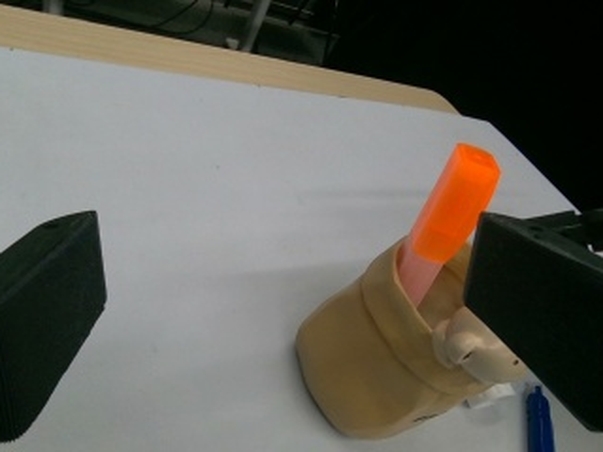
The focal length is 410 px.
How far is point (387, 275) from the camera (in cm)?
16.4
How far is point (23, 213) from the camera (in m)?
0.20
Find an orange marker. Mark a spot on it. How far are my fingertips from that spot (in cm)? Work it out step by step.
Where the fingertips would meet: pixel (294, 233), depth: about 11.2 cm
Orange marker: pixel (462, 193), depth: about 14.0 cm
Ahead = object depth - fingertip depth = 14.0 - 11.2 = 2.8 cm
Right of the fingertips: about 6.0 cm
Down from the fingertips: about -1.3 cm
Distance = sqrt(ahead^2 + right^2 + down^2) = sqrt(2.8^2 + 6.0^2 + (-1.3)^2) = 6.7 cm
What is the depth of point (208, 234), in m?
0.24
